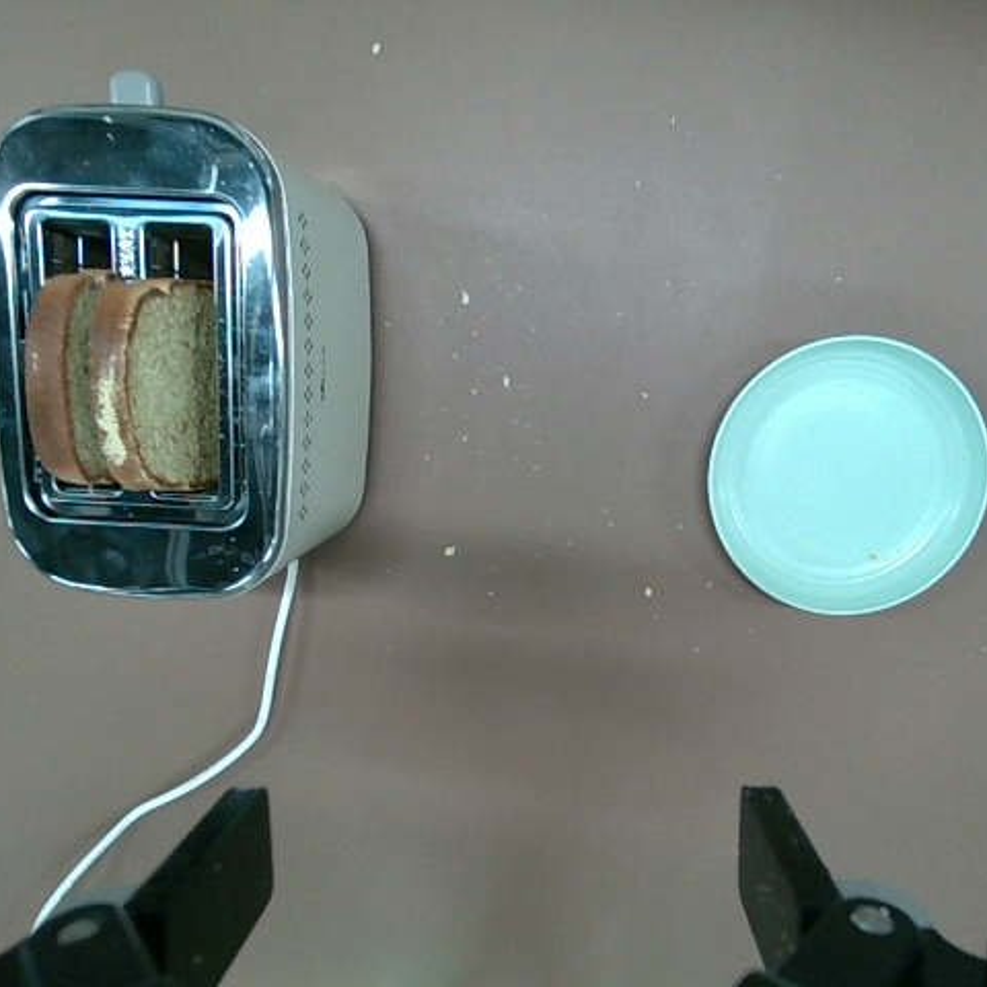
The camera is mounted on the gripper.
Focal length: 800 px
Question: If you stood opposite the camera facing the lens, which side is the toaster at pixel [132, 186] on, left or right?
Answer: Right

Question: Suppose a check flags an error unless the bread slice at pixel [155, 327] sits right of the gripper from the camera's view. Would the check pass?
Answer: No

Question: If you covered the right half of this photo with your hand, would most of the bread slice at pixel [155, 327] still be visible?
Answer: Yes

